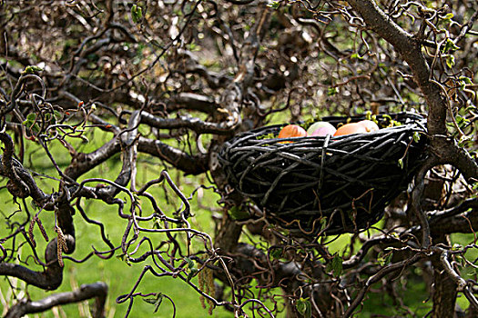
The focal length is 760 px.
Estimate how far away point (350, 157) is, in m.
1.132
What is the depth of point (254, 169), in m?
1.177
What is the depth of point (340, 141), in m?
1.131
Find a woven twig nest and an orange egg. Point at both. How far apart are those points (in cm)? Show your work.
Woven twig nest: pixel (327, 173), depth: about 113.6 cm
Orange egg: pixel (350, 129), depth: about 128.4 cm
Offset in the image plane: about 9.1 cm
Depth offset = 128.4 - 113.6 = 14.8 cm
Distance = sqrt(offset in the image plane^2 + depth offset^2) = sqrt(9.1^2 + 14.8^2) = 17.4 cm
